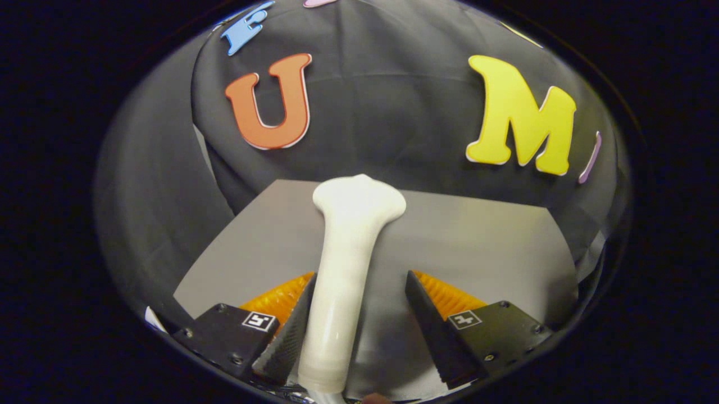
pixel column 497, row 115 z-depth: 0.247 metres.
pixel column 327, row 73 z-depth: 0.284 metres.
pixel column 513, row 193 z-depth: 0.367 metres.
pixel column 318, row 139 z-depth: 0.406 metres.
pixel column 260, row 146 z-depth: 0.428 metres.
